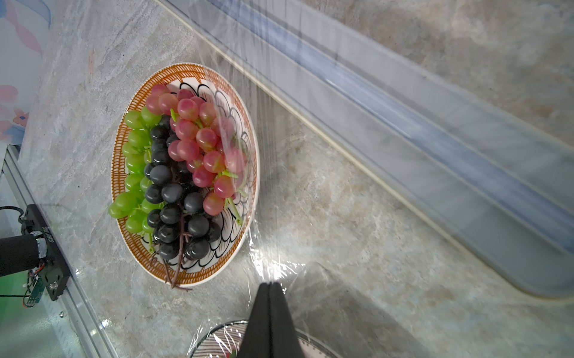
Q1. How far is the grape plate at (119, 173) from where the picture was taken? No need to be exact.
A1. 25 centimeters

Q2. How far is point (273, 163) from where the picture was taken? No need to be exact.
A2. 20 centimeters

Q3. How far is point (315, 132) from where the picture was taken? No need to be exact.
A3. 18 centimeters

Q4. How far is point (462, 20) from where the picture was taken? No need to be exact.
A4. 14 centimeters

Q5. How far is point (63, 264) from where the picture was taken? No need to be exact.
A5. 37 centimeters

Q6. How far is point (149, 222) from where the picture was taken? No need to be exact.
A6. 19 centimeters

